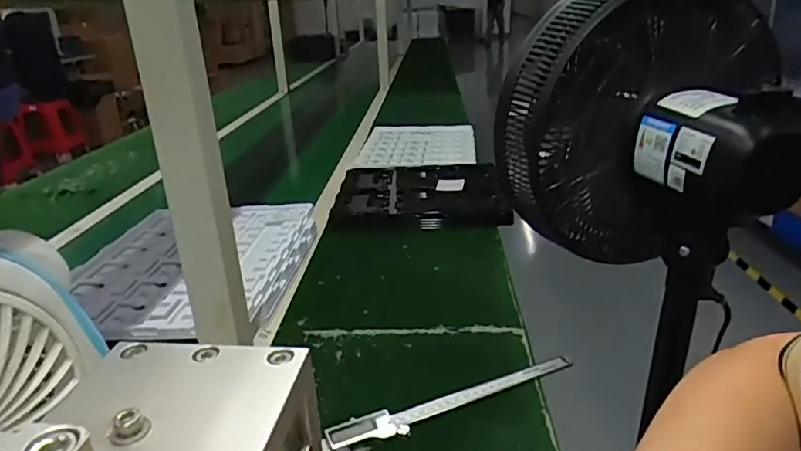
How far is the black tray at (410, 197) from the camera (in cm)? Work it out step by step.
Edges: (329, 213), (510, 206)
Real span ~ 34.2 cm
Apparent span = sqrt((510 - 329)**2 + (213 - 206)**2) = 181 px
Focal length ~ 550 px
Distance from the camera = focal length * real span / apparent span = 550 * 34.2 / 181 = 103.9 cm
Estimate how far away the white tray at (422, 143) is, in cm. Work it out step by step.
Edges: (358, 154), (476, 151)
Real span ~ 30.0 cm
Apparent span = sqrt((476 - 358)**2 + (154 - 151)**2) = 118 px
Distance from the camera = focal length * real span / apparent span = 550 * 30.0 / 118 = 139.8 cm
